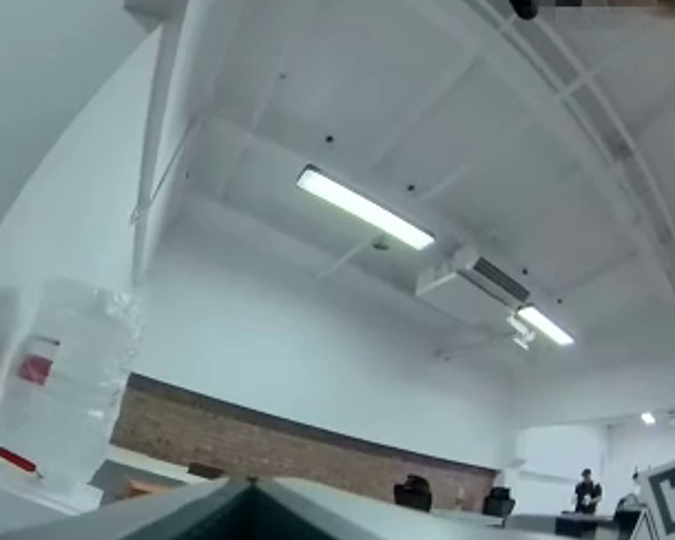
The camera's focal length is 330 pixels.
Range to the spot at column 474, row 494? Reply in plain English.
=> It's about 13.5 ft away.
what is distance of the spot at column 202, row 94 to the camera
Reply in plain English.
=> About 6.1 ft.
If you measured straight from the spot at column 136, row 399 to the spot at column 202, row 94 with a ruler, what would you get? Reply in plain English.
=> About 8.0 ft, straight-line.
